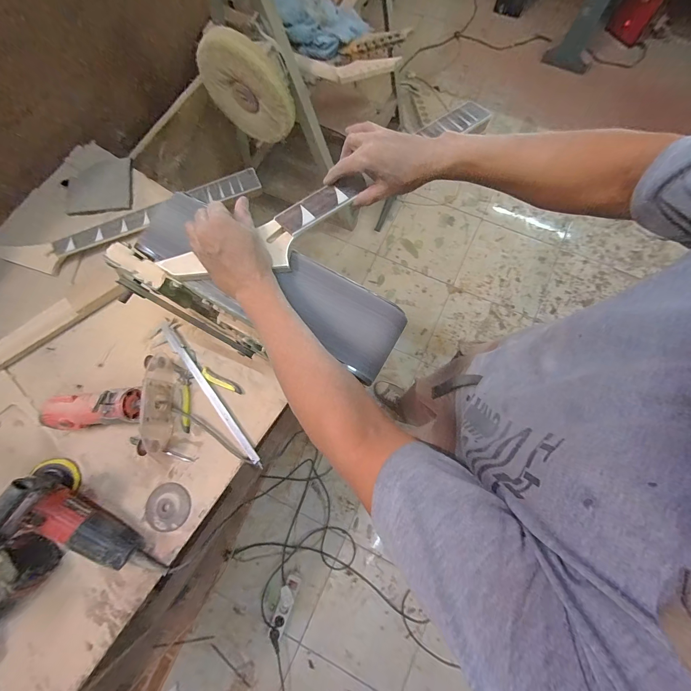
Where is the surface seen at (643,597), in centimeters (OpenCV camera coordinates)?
(13.1, 11.1, 13.2)

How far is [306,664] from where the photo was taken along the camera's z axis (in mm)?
1100

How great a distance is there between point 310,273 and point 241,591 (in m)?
1.327

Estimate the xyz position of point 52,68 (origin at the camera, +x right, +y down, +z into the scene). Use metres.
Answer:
(-0.722, -0.683, 0.742)

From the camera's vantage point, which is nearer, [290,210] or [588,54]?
[290,210]

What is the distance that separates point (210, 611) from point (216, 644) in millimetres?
119

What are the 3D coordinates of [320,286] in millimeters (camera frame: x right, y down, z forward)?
(-34, -81, 415)

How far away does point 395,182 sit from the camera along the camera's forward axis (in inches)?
16.21

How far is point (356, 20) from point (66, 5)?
749 millimetres

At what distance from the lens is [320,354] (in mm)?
321

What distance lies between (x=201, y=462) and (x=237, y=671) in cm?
107.9

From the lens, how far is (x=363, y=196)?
44.2 centimetres

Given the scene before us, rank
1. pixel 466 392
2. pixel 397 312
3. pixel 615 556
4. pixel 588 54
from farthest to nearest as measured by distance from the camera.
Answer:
pixel 588 54 → pixel 466 392 → pixel 397 312 → pixel 615 556

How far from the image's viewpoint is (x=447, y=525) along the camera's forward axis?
0.635ft

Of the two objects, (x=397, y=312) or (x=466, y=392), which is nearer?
(x=397, y=312)

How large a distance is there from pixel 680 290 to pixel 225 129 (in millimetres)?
1543

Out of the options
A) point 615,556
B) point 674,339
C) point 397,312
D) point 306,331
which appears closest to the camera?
point 615,556

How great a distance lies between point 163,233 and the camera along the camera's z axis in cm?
44.5

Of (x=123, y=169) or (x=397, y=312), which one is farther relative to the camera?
(x=123, y=169)

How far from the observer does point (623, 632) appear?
12.8 cm

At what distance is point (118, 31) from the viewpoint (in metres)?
0.802

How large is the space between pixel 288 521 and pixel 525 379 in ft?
3.784

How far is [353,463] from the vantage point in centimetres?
25.3
